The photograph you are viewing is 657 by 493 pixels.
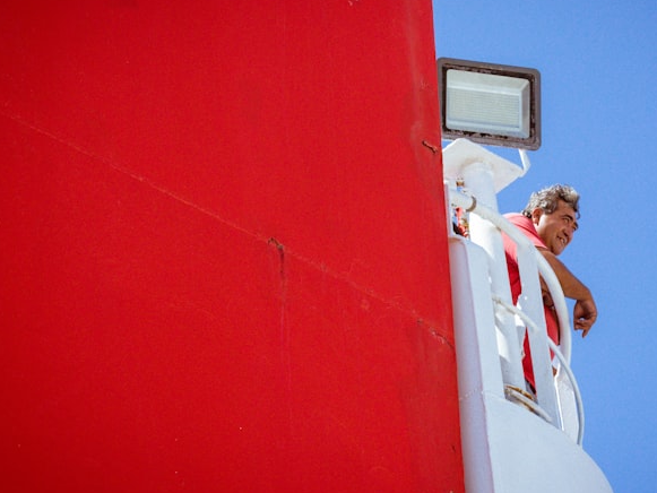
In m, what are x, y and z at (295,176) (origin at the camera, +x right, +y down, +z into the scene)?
(-0.10, -0.21, 3.72)

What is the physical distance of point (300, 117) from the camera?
12.8 feet

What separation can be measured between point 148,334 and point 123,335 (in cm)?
8

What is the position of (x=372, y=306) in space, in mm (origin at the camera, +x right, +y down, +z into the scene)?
(138, 189, 3787)

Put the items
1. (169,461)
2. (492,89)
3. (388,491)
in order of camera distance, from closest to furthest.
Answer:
(169,461), (388,491), (492,89)

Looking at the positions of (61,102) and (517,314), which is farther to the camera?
(517,314)

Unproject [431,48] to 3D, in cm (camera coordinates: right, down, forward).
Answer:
(42, -80, 486)

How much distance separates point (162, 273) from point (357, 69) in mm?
1492

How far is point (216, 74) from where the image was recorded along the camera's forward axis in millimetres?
3590

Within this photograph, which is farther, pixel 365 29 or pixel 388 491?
pixel 365 29

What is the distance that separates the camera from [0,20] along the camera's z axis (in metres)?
2.93

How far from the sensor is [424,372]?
3903mm

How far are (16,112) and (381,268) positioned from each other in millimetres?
1432

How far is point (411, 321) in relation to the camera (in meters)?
3.95

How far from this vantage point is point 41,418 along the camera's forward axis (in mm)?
2637

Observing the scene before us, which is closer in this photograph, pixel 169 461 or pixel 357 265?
pixel 169 461

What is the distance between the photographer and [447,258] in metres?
4.35

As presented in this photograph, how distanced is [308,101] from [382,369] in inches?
36.2

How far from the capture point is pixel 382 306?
3836 mm

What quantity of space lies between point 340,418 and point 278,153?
0.84 m

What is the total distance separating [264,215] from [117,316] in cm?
71

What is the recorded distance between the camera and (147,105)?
3281 mm

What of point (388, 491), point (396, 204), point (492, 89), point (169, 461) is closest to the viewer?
point (169, 461)
